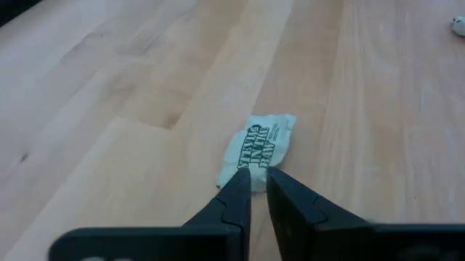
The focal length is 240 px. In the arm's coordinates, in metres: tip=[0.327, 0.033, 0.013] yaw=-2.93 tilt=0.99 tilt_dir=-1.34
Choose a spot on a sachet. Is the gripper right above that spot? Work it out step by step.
Sachet: at (259, 149)
Spot straight below the gripper: (254, 194)
Offset right in the image ~ 0.004 m
Offset up in the image ~ 0.024 m
Image right, in the arm's axes = (cos(yaw), sin(yaw)) = (cos(-2.93), sin(-2.93)) = (-0.978, -0.210)
Image up, in the arm's axes = (-sin(yaw), cos(yaw)) = (0.210, -0.978)
Move = offset right * image right + offset up * image up = 0.004 * (-0.978, -0.210) + 0.024 * (0.210, -0.978) = (0.001, -0.024) m
Goal = tip + move = (0.327, 0.033) + (0.001, -0.024) = (0.328, 0.009) m
Distance to move = sqrt(0.001**2 + (-0.024)**2) = 0.024 m
Lined up (within 0.02 m)? 0.024 >= 0.02, so no
